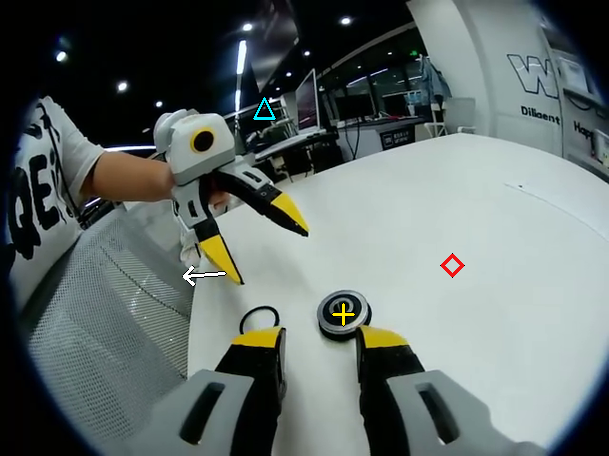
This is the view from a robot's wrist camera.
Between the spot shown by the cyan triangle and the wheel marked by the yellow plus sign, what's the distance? Just about 469 centimeters.
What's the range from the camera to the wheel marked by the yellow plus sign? It's roughly 14 centimeters from the lens.
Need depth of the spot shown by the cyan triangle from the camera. The depth is 374 centimeters.
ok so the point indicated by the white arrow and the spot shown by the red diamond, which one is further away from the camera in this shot That would be the point indicated by the white arrow.
